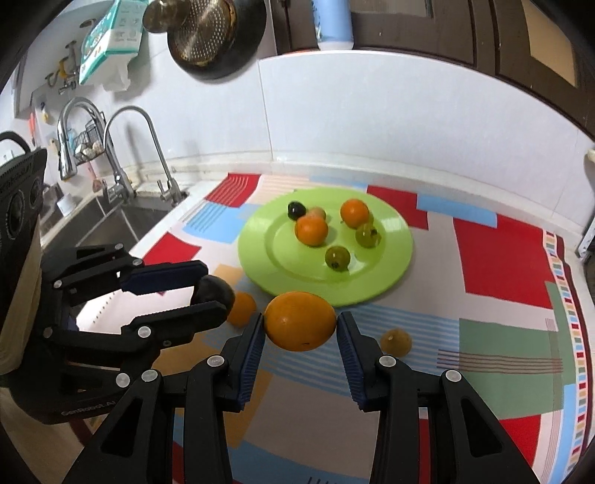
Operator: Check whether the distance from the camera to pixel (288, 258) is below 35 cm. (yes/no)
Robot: yes
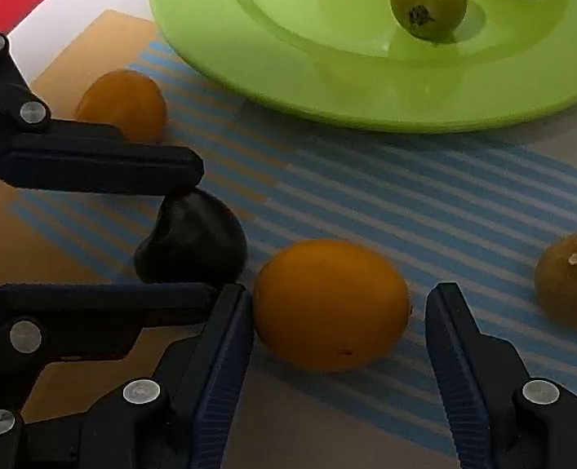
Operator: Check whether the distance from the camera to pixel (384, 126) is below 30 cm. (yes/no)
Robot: yes
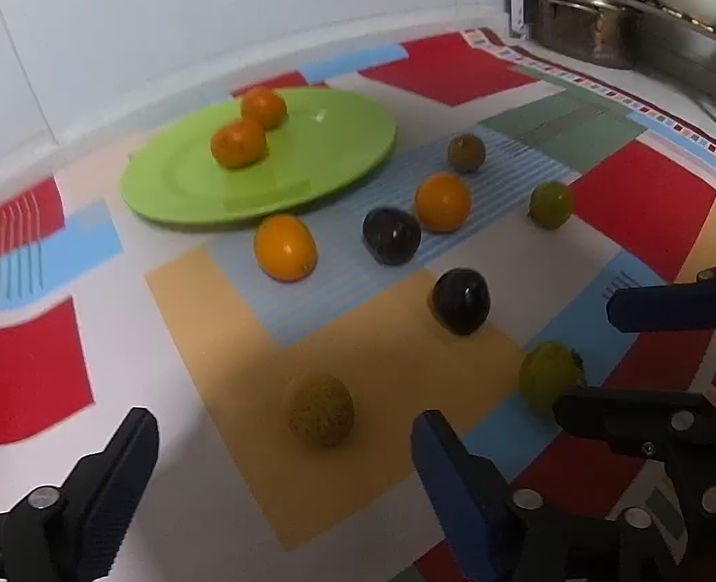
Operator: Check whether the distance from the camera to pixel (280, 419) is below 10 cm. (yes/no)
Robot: no
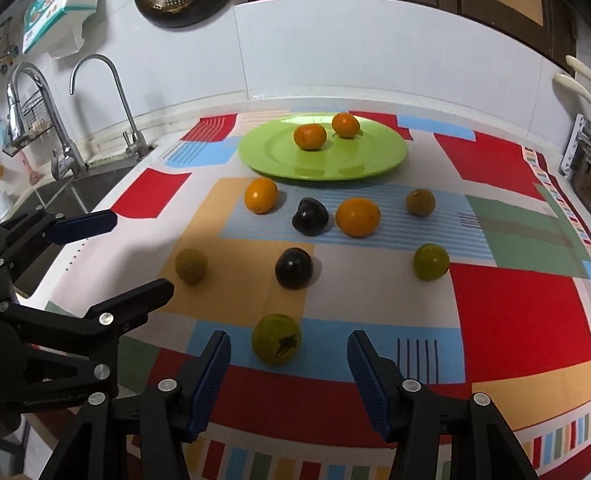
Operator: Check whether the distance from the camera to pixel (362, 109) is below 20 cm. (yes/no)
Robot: no
